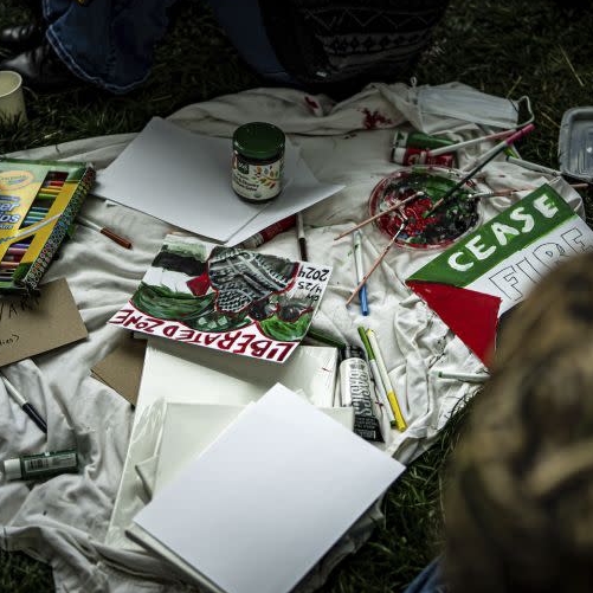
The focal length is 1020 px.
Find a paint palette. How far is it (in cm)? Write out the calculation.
Pixel: (423, 200)
Opposite edges: (369, 198), (477, 219)
Size in pixels = sqrt((477 - 369)^2 + (219 - 198)^2) = 110 px
Physical size ≈ 15.1 cm
Distance from the camera = focal length * physical size / size in pixels = 1020 * 15.1 / 110 = 140.0 cm
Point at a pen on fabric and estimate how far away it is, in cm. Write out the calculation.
Pixel: (386, 380)
Opposite edges: (369, 328), (403, 430)
Size in pixels = sqrt((403 - 369)^2 + (430 - 328)^2) = 108 px
Physical size ≈ 12.7 cm
Distance from the camera = focal length * physical size / size in pixels = 1020 * 12.7 / 108 = 119.9 cm
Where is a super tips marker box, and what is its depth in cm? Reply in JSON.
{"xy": [10, 226], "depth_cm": 136.7}
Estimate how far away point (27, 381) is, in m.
1.237
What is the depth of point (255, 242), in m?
1.376
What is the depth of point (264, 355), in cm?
121.5
